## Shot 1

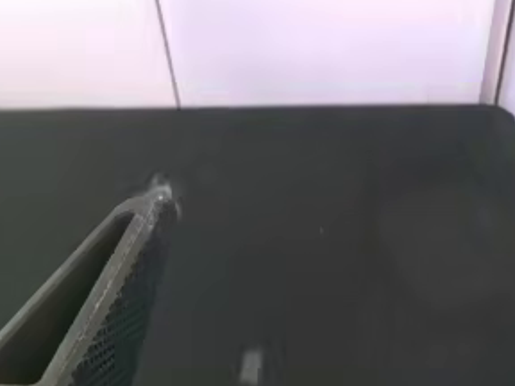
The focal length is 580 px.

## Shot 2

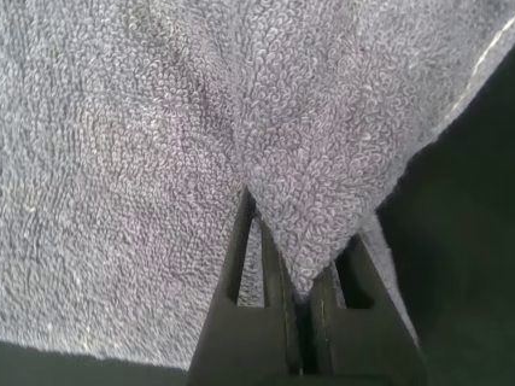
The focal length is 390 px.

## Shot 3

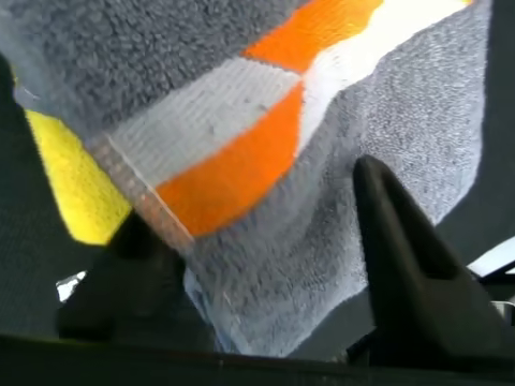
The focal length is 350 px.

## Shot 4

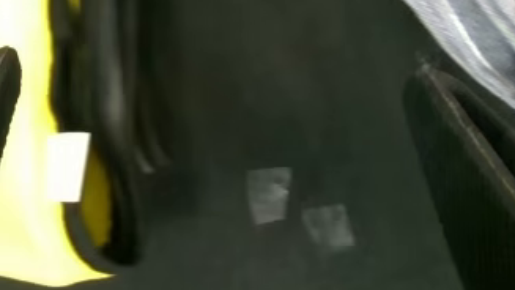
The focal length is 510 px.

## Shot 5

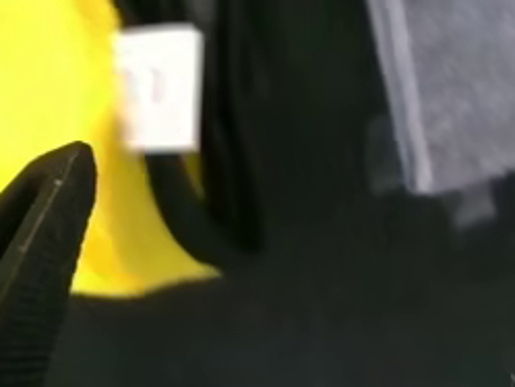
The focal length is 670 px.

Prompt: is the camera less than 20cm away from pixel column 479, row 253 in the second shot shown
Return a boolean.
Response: True

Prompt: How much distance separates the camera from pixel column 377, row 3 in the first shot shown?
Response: 70.6cm

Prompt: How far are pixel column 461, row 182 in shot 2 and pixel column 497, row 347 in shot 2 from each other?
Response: 6.4cm

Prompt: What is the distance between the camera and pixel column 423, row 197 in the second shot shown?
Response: 12.9cm

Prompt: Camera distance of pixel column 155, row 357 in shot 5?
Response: 23.4cm

